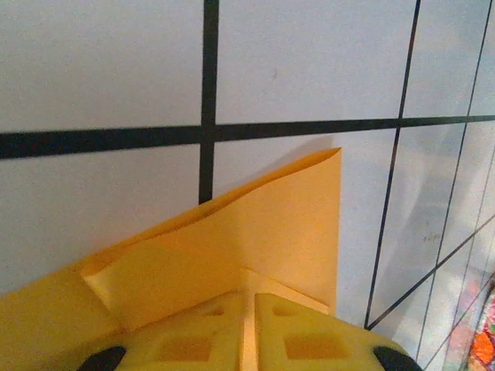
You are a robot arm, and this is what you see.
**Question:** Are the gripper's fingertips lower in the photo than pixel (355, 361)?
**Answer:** No.

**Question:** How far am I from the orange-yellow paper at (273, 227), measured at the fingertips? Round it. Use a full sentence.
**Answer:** The gap between the jaw tips and the orange-yellow paper at (273, 227) is about 0.02 m.

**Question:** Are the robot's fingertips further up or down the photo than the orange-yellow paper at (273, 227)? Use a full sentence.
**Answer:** The robot's fingertips are further down in the photo.

